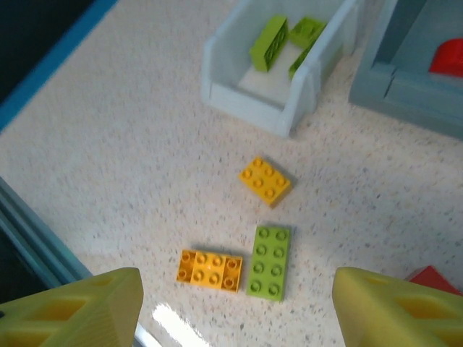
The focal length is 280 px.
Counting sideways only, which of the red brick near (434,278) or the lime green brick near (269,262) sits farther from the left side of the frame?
The red brick
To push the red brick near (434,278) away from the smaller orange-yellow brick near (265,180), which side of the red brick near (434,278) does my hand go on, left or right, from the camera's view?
Left
